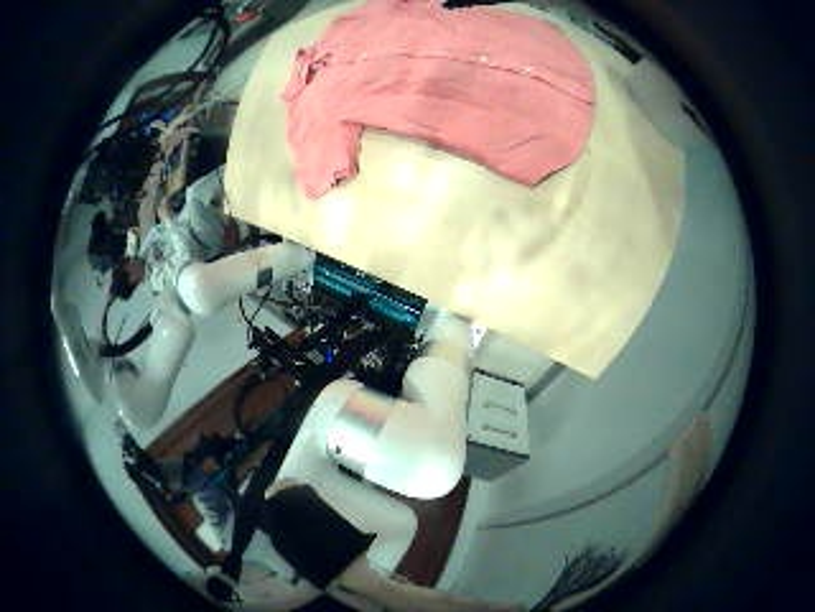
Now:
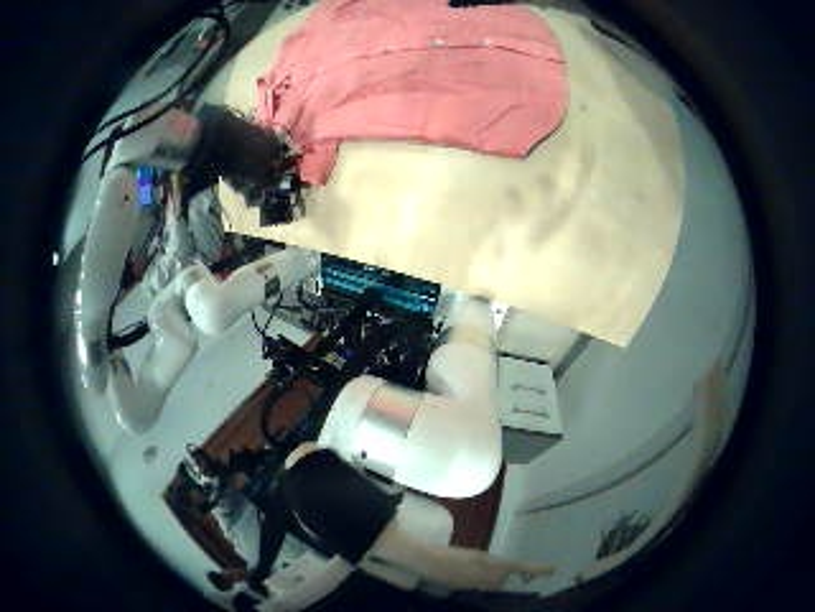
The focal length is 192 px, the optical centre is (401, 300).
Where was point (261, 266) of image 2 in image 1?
[256, 256]
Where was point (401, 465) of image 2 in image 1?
[370, 463]
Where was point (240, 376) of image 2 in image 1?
[221, 356]
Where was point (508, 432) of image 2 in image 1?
[474, 446]
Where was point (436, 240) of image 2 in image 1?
[428, 258]
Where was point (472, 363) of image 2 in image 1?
[447, 377]
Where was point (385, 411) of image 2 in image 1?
[360, 413]
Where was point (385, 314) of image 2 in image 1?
[369, 320]
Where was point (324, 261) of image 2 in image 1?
[318, 260]
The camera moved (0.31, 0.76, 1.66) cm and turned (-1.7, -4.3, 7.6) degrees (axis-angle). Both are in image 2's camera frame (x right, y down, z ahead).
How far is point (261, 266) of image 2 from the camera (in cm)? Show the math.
Match in image 1: (256, 256)
Lens distortion: too large to triangulate
Estimated depth ≈ 36.7 cm
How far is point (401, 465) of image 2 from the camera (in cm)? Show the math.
Match in image 1: (370, 463)
Lens distortion: too large to triangulate
Estimated depth ≈ 12.0 cm
